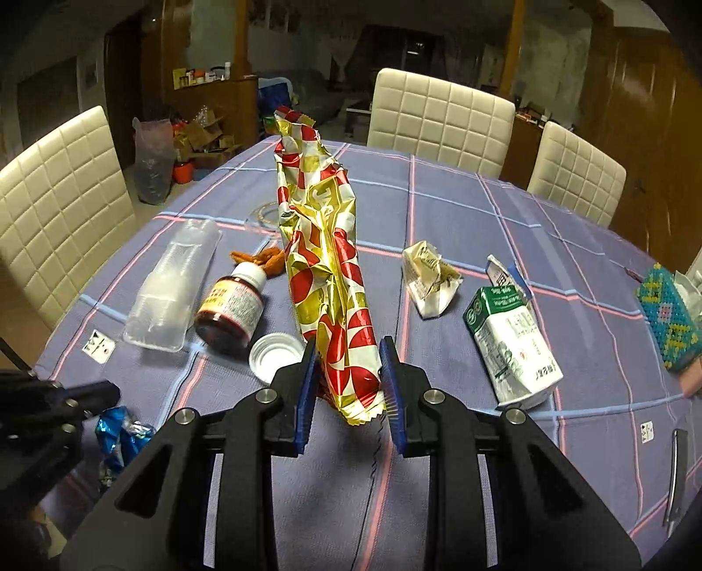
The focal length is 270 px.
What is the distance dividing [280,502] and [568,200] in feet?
3.13

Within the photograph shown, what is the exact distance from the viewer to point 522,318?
0.621 ft

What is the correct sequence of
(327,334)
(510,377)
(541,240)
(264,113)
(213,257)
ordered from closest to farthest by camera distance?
(327,334)
(510,377)
(213,257)
(541,240)
(264,113)

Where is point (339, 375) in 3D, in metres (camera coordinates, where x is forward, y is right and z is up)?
(0.114, -0.005, -0.041)

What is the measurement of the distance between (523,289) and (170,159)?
2.49 m

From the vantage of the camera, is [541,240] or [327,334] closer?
[327,334]

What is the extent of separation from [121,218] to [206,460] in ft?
2.39

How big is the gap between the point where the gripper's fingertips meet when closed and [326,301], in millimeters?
30

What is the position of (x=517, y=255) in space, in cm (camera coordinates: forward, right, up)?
(32.6, 23.4, 3.7)

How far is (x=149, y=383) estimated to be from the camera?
0.518ft

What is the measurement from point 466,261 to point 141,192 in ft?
8.21

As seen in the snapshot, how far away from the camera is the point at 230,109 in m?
1.78

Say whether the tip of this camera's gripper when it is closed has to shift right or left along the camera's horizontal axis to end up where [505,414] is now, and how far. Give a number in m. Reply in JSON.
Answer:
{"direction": "right", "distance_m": 0.045}

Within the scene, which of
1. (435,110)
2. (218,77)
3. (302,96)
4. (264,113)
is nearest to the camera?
(435,110)

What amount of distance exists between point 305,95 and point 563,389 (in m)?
4.68

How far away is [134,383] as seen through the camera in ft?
0.51

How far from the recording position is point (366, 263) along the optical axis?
27.8 centimetres

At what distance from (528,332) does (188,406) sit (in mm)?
262

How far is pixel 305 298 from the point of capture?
13.3 centimetres

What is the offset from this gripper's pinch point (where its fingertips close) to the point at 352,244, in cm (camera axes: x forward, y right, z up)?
(1.3, 0.0, 5.6)

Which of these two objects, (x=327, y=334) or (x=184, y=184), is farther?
(x=184, y=184)

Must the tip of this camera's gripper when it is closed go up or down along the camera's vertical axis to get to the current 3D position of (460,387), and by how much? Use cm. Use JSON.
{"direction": "down", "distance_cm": 4.7}

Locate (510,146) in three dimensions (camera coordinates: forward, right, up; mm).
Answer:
(1510, 1145, 964)

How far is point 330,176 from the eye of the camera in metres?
0.16

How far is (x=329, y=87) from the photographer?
4.60 metres

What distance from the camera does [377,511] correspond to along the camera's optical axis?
4.80 inches

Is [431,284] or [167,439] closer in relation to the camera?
[167,439]
